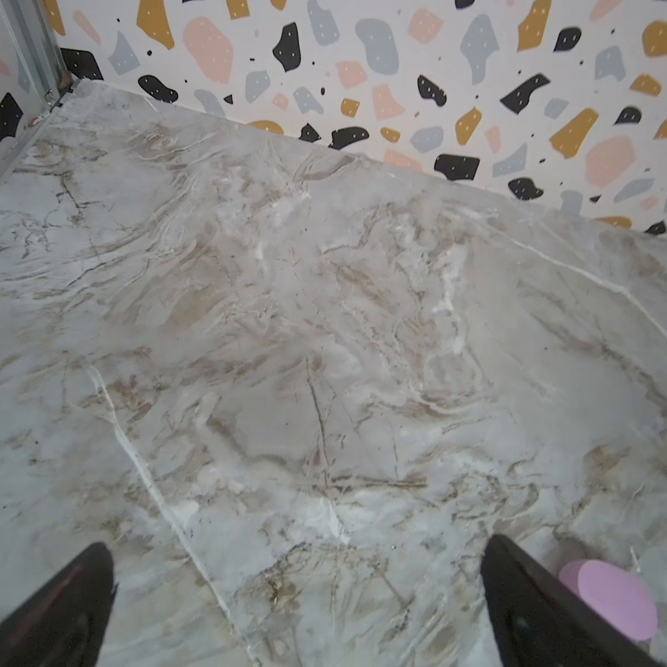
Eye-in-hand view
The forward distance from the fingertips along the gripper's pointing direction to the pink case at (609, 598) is 10 cm.
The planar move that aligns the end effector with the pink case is 22 cm right and 17 cm down.
